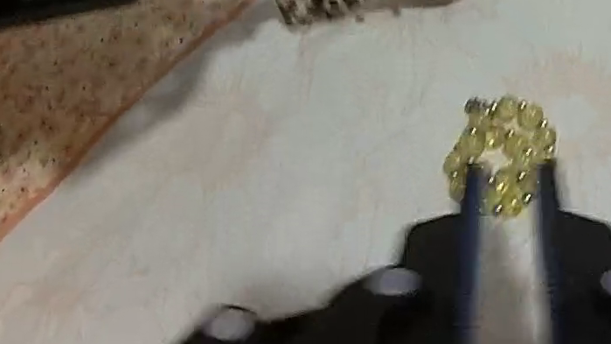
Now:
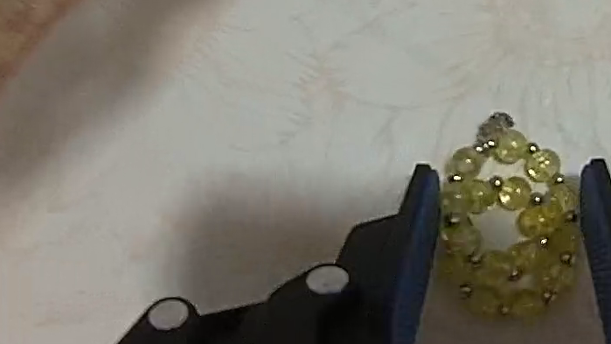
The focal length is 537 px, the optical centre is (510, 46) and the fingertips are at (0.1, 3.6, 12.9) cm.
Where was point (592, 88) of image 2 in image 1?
[579, 182]
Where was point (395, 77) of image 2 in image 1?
[421, 177]
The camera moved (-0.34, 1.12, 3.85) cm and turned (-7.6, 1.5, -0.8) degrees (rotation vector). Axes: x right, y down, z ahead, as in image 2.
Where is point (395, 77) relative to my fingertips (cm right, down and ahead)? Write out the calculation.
Match in image 1: (421, 177)
Lens distortion: too large to triangulate
Depth by eye ≈ 14.6 cm
Right of the camera = (x - centre x) × depth / focal length = (395 - 510) × 14.6 / 537 = -3.1 cm
Down from the camera = (y - centre y) × depth / focal length = (77 - 46) × 14.6 / 537 = 0.8 cm
Offset = (right, down, depth) - fingertips = (-3.1, 0.8, 14.6) - (0.1, 3.6, 12.9) = (-3.2, -2.8, 1.7) cm
Between the fingers? no
